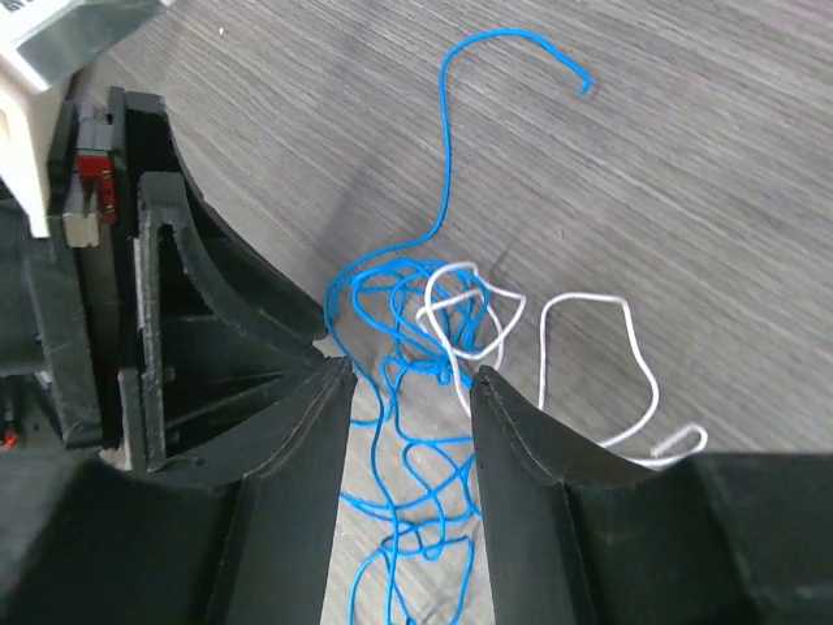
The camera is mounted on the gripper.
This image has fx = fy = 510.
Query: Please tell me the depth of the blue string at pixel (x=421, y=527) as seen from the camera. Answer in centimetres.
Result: about 23.0 centimetres
